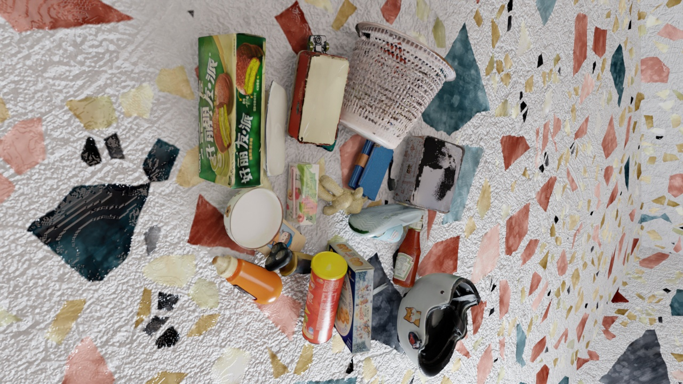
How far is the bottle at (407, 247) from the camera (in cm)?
127.3
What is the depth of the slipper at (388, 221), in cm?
115.2
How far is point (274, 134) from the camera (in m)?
0.85
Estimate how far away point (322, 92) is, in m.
0.88
